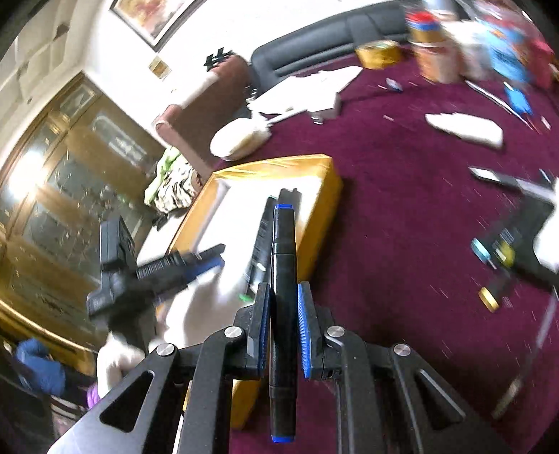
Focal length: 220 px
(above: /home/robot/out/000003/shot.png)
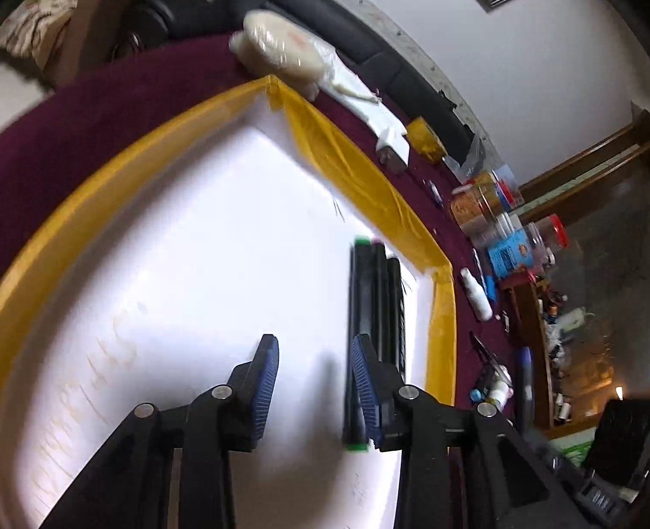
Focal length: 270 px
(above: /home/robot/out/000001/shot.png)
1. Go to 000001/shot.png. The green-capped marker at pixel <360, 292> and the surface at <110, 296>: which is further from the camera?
the green-capped marker at pixel <360, 292>
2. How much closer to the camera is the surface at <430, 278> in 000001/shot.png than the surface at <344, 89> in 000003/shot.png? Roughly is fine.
13 cm
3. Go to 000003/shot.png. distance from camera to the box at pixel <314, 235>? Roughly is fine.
20 cm
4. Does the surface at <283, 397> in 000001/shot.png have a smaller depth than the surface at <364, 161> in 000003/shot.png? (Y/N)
Y
